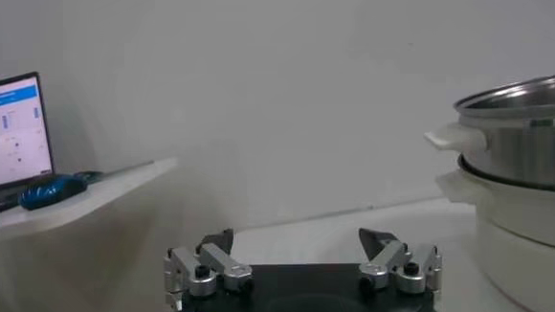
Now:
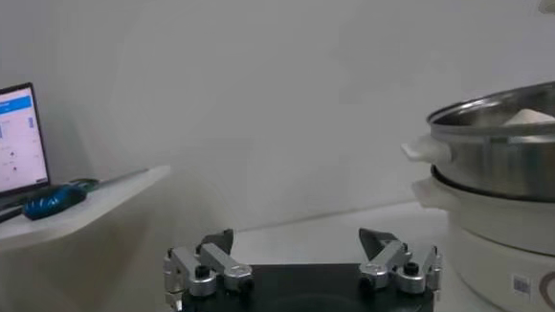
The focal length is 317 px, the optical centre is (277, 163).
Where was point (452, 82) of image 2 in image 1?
[475, 73]
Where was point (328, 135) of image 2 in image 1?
[342, 129]
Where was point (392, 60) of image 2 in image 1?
[411, 50]
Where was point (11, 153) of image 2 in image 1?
[16, 144]
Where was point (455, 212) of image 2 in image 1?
[487, 208]
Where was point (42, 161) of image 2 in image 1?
[47, 152]
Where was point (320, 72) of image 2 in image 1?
[334, 62]
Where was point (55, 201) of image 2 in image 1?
[52, 190]
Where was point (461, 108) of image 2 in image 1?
[494, 95]
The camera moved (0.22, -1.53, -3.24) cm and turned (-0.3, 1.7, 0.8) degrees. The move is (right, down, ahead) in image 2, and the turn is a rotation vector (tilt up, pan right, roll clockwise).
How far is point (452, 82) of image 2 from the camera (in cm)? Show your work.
Match in image 1: (475, 73)
Lens distortion: small
Corrected for the turn = (475, 73) rotated by (0.3, -1.7, -0.8) degrees = (461, 70)
Parallax in y = 70 − 82 = -12 px
Pixels from centre = 70 − 163 = -93 px
Depth = (focal length × move down − pixels from centre × move ahead) ÷ parallax = (317 × (-1.53) − (-93) × (-3.24)) ÷ (-12) = (-485.01 − 301.32) ÷ (-12) = -786.33 ÷ (-12) = 65.5 cm
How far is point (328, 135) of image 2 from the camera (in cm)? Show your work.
Match in image 1: (342, 129)
Lens distortion: small
Corrected for the turn = (342, 129) rotated by (0.3, -1.7, -0.8) degrees = (332, 127)
Parallax in y = 127 − 135 = -8 px, too small to triangulate
Depth by eye ≈ 70.8 cm
